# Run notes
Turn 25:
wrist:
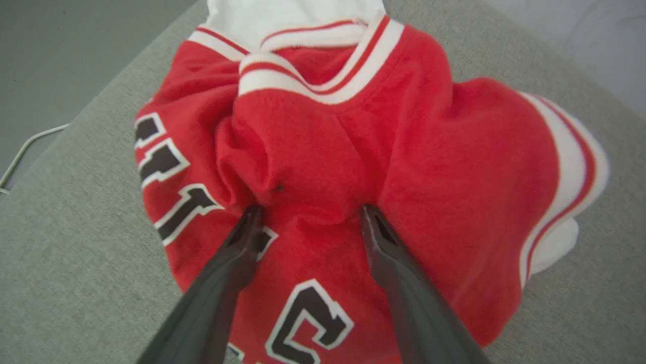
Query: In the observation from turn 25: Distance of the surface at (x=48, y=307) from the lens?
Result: about 149 mm
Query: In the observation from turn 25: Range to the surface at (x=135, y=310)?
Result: about 144 mm
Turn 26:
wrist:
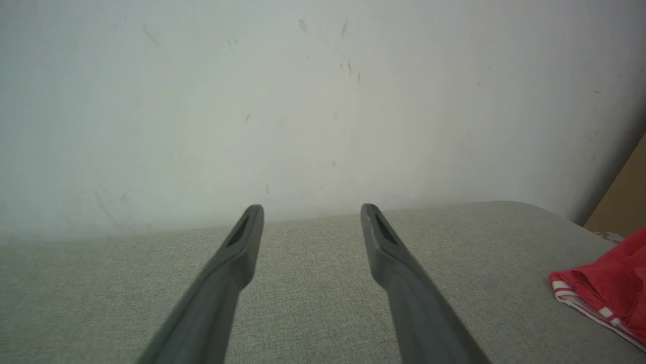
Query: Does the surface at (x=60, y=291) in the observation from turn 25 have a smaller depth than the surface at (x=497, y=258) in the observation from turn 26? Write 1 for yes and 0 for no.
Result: 1
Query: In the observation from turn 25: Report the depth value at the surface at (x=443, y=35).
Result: about 214 mm
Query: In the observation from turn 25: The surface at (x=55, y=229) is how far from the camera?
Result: about 163 mm
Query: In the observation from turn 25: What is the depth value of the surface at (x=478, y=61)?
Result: about 203 mm
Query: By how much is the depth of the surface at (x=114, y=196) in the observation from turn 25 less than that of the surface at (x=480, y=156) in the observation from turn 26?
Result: 412 mm
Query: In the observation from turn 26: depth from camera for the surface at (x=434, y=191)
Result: about 584 mm
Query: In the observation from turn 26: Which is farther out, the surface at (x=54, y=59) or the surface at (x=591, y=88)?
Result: the surface at (x=591, y=88)
